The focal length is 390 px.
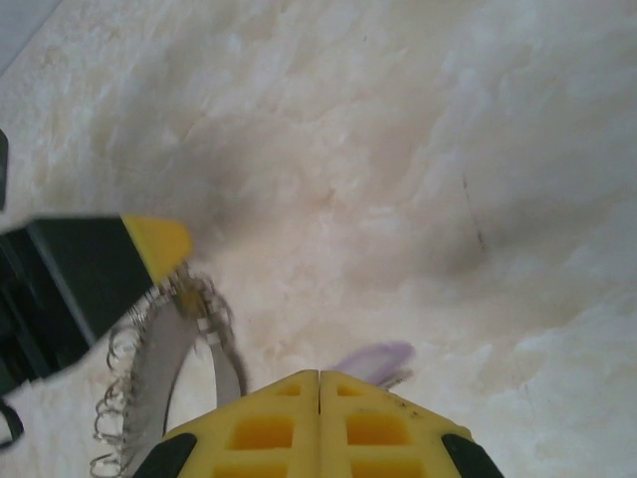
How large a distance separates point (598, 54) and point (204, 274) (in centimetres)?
23.2

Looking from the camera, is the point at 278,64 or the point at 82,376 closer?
the point at 278,64

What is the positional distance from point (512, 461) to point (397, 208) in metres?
0.112

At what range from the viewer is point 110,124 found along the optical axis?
35.6 centimetres

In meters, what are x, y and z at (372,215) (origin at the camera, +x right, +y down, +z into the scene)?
(0.026, -0.014, 0.192)

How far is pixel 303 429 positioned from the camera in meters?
0.065

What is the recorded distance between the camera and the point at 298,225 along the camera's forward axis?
0.218m

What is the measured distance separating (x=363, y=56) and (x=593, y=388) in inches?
7.08

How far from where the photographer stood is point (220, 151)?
0.263m

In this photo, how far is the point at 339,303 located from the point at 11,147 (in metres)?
0.538

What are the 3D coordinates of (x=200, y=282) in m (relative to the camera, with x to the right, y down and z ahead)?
(-0.079, 0.026, 0.261)

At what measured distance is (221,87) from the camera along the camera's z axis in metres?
0.270

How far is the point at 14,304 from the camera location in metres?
0.154

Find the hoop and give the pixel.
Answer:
(160,367)

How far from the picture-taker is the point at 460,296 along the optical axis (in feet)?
0.539

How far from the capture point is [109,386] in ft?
1.022

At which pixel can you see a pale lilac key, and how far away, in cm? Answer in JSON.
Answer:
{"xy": [376, 360], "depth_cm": 18.3}

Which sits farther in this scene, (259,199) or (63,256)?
(259,199)

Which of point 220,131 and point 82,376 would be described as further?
point 82,376
